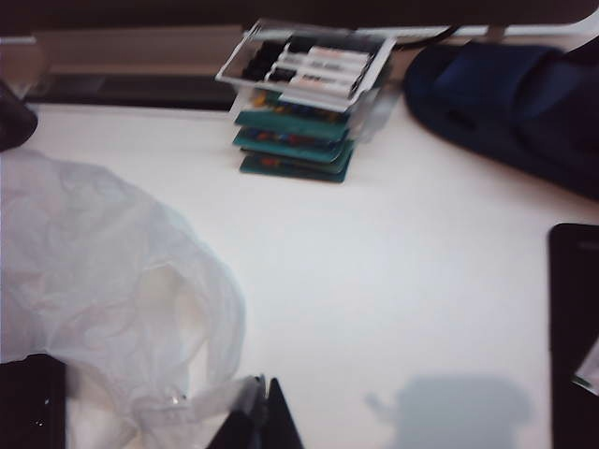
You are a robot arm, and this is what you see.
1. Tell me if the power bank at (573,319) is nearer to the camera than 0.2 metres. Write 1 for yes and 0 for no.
0
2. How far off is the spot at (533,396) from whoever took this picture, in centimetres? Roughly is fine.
Looks like 33 centimetres.
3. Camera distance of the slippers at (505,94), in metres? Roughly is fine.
About 0.40 metres from the camera.
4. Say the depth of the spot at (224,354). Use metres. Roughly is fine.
0.40 metres or so.
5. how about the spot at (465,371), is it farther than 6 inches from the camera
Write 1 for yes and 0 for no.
1
